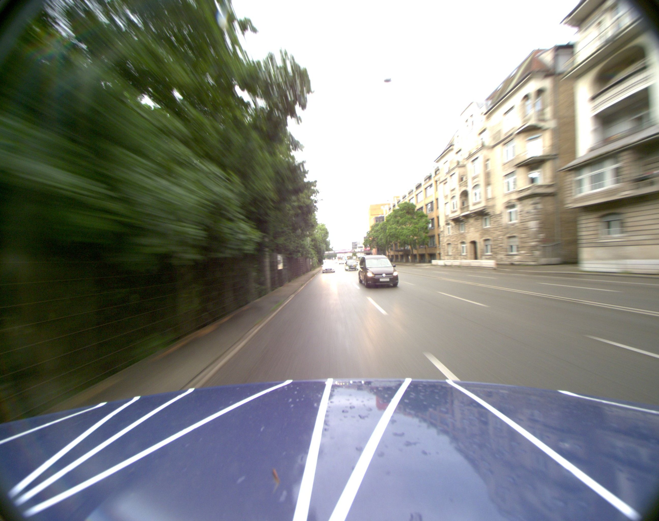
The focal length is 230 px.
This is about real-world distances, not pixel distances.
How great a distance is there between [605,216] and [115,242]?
1037 inches

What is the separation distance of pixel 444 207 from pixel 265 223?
39.5 meters

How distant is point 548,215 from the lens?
2185cm

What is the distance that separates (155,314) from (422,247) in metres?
63.3

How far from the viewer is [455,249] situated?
3614cm

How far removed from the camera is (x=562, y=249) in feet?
71.5

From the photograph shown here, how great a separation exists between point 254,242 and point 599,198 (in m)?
23.0

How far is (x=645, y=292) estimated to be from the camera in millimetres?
8572

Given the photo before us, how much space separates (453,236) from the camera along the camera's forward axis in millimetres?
36553

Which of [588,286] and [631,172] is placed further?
[631,172]

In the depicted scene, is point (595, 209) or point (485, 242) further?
point (485, 242)

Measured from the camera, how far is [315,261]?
4342 centimetres

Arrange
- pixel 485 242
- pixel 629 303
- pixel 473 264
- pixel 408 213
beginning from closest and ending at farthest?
1. pixel 629 303
2. pixel 473 264
3. pixel 485 242
4. pixel 408 213

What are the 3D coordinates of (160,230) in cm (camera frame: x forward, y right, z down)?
(292, -215, -41)

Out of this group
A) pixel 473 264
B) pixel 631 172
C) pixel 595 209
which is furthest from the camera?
pixel 473 264

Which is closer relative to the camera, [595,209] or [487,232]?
[595,209]

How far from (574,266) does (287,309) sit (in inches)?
990

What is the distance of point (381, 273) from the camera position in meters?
13.0

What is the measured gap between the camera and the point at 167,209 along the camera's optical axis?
9.40ft

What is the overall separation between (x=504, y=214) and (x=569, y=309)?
78.1ft

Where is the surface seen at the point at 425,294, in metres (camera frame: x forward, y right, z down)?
(10.12, 4.14, 1.37)

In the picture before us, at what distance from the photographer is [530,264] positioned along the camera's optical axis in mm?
22744

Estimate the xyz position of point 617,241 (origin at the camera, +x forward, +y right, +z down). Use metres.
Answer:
(15.69, 19.42, -1.47)
